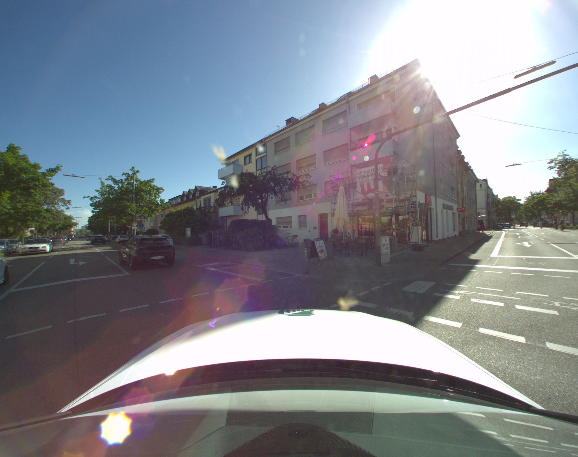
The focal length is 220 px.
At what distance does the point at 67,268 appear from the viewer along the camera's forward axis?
10.7m

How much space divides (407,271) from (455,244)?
12596 millimetres

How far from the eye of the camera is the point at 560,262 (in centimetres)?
871

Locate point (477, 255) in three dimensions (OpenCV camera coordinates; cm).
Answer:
(1026, 157, 1204)

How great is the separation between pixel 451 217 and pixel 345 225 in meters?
15.7

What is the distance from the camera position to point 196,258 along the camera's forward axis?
13633mm

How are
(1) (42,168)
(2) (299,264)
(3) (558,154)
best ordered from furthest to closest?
(3) (558,154)
(1) (42,168)
(2) (299,264)

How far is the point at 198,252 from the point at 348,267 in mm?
12437

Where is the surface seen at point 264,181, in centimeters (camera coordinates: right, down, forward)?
(-218, -348, 1676)

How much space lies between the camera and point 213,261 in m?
12.1

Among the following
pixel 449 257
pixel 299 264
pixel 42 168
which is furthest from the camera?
pixel 42 168

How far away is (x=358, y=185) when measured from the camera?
48.4 ft

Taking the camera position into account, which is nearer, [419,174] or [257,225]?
[419,174]

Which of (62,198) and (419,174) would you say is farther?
(62,198)

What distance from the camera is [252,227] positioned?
19.3 m

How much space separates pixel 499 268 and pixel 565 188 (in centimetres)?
5227

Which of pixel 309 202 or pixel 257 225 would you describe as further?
pixel 309 202

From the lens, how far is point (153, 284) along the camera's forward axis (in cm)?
684

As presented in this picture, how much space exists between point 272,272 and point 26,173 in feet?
77.4

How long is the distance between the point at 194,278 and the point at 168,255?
3.23 meters

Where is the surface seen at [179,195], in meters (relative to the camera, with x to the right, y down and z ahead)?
(-26.15, -7.26, 49.96)

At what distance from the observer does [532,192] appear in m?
76.8

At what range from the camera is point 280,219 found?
80.6 feet
